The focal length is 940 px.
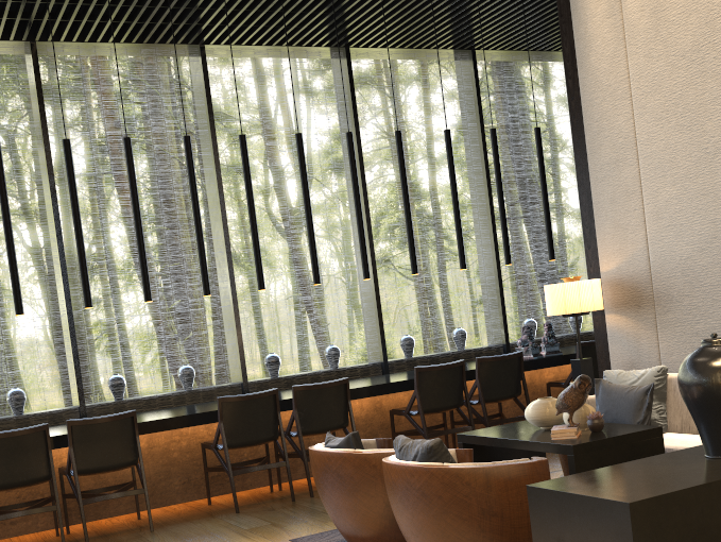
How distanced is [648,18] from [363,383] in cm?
368

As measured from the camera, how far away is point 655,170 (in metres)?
5.98

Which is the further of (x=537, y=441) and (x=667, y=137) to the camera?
(x=667, y=137)

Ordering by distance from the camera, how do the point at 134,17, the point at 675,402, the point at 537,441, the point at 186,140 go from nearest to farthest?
the point at 537,441 → the point at 675,402 → the point at 186,140 → the point at 134,17

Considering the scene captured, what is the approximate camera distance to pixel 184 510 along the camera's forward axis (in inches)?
269

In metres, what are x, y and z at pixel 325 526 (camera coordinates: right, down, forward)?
(-0.22, 1.58, 5.69)

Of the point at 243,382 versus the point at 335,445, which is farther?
the point at 243,382

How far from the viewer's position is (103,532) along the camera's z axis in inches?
250

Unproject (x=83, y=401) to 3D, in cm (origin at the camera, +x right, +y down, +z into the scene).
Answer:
(-240, 113, 807)

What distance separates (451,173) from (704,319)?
3.36 m

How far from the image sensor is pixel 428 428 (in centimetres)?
773

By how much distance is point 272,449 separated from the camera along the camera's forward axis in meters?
7.53

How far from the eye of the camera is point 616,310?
6384mm

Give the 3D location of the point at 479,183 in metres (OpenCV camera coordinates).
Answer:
(1.29, -0.94, 10.30)

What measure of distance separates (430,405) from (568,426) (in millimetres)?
2736

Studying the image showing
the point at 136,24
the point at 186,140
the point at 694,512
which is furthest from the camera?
the point at 136,24

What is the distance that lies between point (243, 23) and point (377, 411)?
366 centimetres

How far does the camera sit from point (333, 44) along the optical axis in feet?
30.8

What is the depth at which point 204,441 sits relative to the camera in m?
6.96

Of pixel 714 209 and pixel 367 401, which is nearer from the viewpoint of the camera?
pixel 714 209

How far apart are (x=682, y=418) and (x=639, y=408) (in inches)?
11.4

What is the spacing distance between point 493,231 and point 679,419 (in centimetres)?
485

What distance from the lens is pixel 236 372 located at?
28.8 ft
